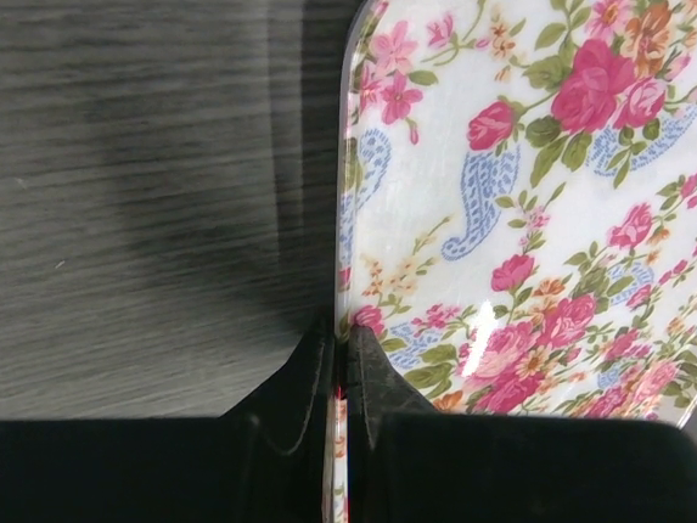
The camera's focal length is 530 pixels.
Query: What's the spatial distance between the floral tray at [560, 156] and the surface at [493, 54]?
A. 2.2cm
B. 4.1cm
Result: B
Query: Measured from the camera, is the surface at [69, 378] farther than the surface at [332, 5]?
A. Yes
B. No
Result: A
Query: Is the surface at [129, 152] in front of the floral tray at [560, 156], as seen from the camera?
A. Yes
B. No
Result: A
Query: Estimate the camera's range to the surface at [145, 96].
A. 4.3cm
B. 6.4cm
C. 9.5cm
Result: C
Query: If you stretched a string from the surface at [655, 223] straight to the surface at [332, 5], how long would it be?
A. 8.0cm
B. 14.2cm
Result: B
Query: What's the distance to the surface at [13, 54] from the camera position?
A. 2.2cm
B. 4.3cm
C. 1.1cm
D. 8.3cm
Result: D
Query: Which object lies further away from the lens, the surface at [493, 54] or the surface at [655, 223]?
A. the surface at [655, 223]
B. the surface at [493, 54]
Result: A
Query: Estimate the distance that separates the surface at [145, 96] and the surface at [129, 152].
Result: 1.1cm
